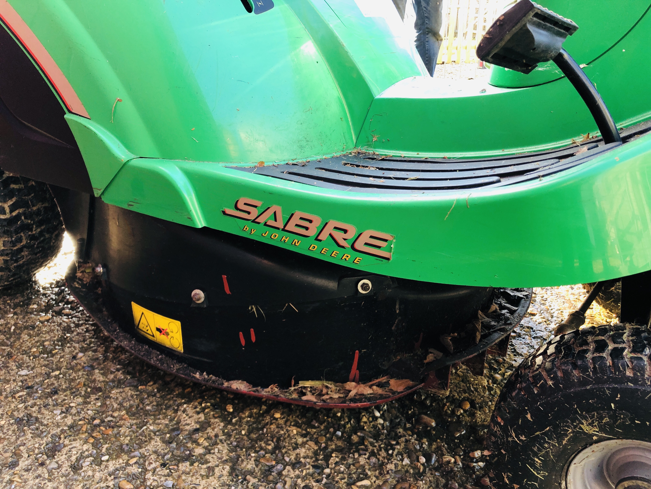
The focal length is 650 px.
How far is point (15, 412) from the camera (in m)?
1.056
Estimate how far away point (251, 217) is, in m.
0.826
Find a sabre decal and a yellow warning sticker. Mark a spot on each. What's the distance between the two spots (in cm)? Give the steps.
Sabre decal: at (312, 231), depth ≈ 79.6 cm
Yellow warning sticker: at (157, 327), depth ≈ 102.5 cm
Difference across the image ≈ 28.9 cm
Depth difference = 102.5 - 79.6 = 22.9 cm
Distance = √(difference across the image² + depth difference²) = √(28.9² + 22.9²) = 36.9 cm
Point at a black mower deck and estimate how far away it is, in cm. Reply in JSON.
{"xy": [329, 392], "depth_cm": 95.9}
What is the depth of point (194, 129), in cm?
88.4
